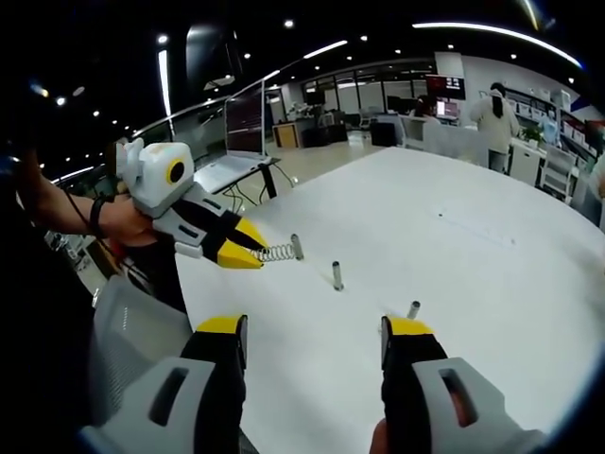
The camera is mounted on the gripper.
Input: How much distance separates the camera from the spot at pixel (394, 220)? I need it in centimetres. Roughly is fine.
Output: roughly 45 cm
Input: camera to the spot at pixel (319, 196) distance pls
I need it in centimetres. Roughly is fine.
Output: roughly 63 cm
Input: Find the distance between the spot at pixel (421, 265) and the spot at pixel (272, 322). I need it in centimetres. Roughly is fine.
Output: roughly 28 cm
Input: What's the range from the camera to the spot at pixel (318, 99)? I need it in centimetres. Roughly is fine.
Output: roughly 465 cm
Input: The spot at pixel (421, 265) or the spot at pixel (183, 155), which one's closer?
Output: the spot at pixel (183, 155)
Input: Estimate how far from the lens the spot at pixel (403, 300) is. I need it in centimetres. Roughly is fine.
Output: roughly 28 cm
